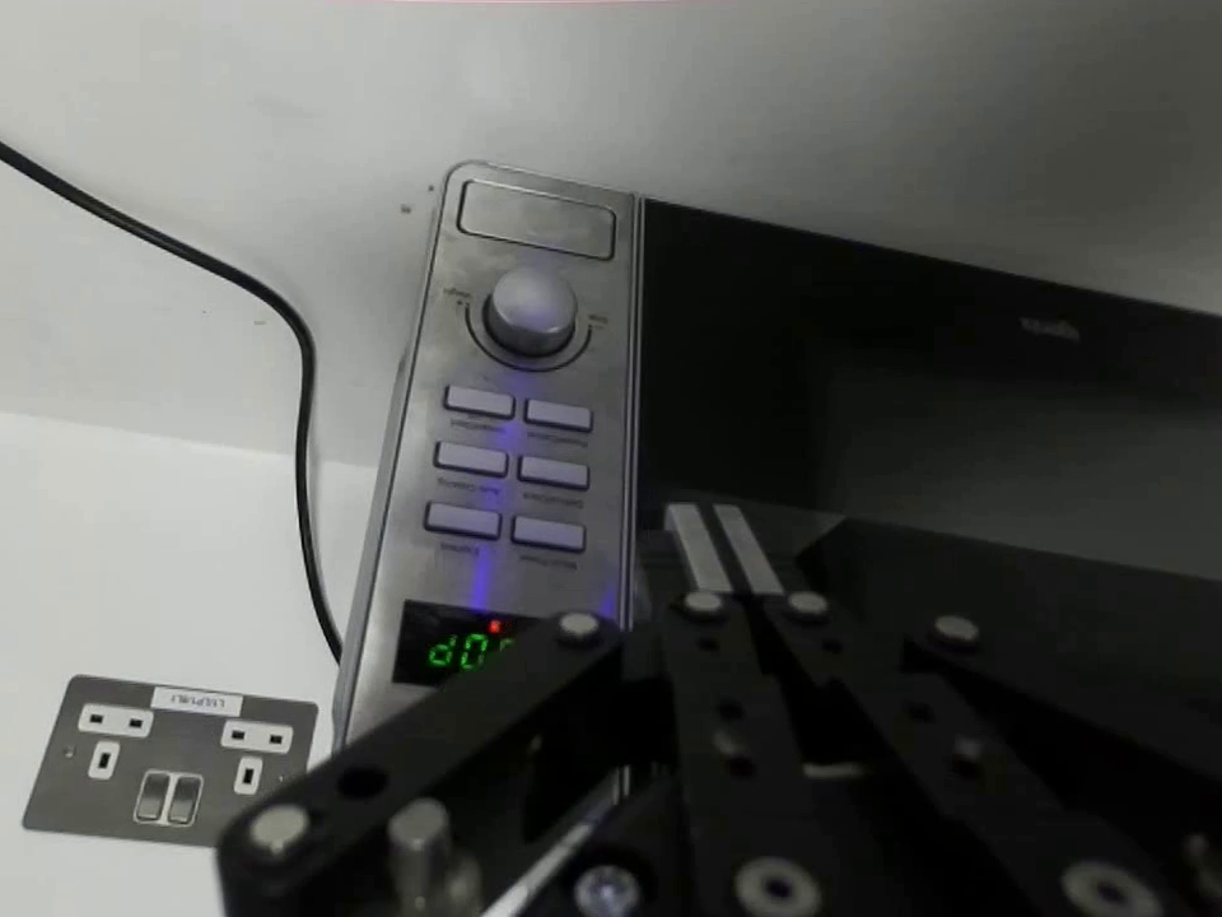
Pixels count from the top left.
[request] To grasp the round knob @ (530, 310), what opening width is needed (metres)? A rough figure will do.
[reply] 0.03 m
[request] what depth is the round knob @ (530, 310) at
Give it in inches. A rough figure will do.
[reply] 12 in
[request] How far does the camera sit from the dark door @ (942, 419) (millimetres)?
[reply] 327 mm
